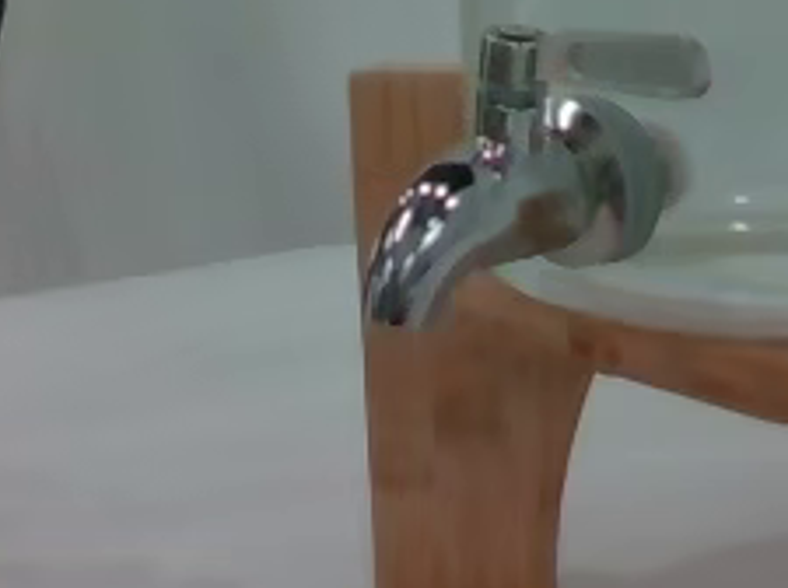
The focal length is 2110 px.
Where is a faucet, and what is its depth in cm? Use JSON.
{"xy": [562, 180], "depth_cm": 40.4}
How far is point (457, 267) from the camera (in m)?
0.391
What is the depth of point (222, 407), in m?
0.732
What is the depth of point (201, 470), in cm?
67.1
